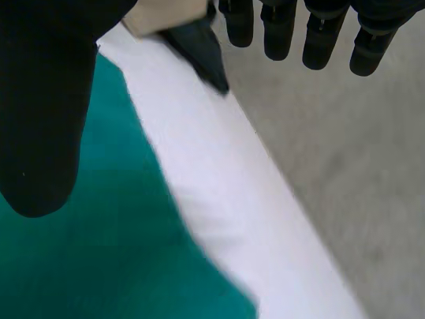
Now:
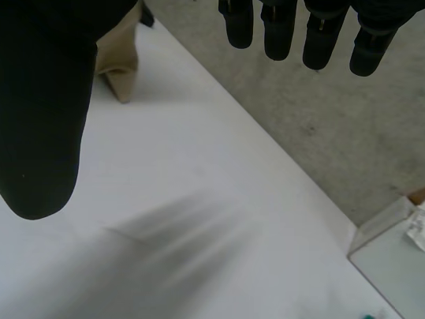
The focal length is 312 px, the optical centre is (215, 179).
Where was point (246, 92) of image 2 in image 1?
[307, 190]
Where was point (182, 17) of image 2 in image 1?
[257, 94]
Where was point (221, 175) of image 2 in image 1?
[273, 304]
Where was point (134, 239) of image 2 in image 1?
out of view
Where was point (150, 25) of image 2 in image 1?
[224, 94]
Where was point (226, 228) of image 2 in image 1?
out of view
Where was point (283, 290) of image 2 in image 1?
out of view
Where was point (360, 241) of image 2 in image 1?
out of view
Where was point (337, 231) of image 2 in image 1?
out of view
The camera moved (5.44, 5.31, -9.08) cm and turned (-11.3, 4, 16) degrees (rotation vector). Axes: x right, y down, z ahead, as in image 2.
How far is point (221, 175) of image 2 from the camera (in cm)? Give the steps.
Same point in image 1: (273, 304)
Lens distortion: small
Corrected for the turn = (273, 304) rotated by (11.3, -4, -16) degrees = (270, 220)
Shift in x = 270 - 221 = 49 px
Pixels from centre = 270 - 215 = 55 px
Depth = (focal length · move right - pixels from centre · move ahead) / shift = (312 · 5.44 - 55 · (-9.08)) / 49 = (1697.28 - (-499.4)) / 49 = 2196.68 / 49 = 44.8 cm
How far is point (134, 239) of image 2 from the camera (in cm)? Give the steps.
Same point in image 1: out of view, so can't triangulate
Depth ≈ 27.3 cm
